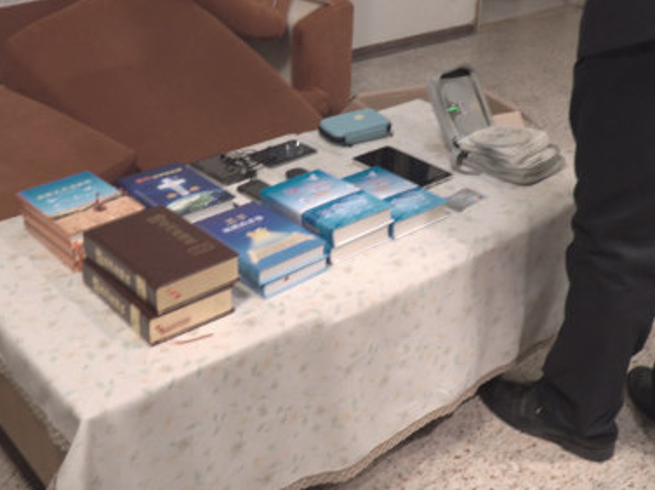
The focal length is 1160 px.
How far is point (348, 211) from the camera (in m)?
1.933
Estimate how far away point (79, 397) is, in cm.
160.5
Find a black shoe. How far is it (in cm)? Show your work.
Position in the image: (537, 421)
Edge pixels: (482, 386), (608, 457)
Span in the image = sqrt((608 - 482)^2 + (457 - 386)^2) = 145 px
Actual span ≈ 26.9 cm
Distance from the camera = focal length * actual span / span in the image = 1160 * 26.9 / 145 = 215.2 cm
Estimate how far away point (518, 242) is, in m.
2.034
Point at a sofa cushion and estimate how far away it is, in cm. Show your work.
Position in the image: (153, 72)
Edge pixels: (18, 33), (317, 120)
Span in the image = sqrt((317 - 18)^2 + (120 - 33)^2) = 311 px
Actual span ≈ 74.6 cm
Distance from the camera = focal length * actual span / span in the image = 1160 * 74.6 / 311 = 278.3 cm
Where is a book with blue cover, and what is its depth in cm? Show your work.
Position in the image: (264, 242)
Edge pixels: (198, 221), (322, 261)
Span in the image = sqrt((322 - 198)^2 + (261 - 221)^2) = 130 px
Actual span ≈ 20.7 cm
Distance from the camera = focal length * actual span / span in the image = 1160 * 20.7 / 130 = 184.7 cm
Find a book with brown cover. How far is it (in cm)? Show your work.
Position in the image: (162, 258)
Edge pixels: (84, 238), (238, 275)
Span in the image = sqrt((238 - 84)^2 + (275 - 238)^2) = 158 px
Actual span ≈ 23.7 cm
Distance from the camera = focal length * actual span / span in the image = 1160 * 23.7 / 158 = 174.0 cm
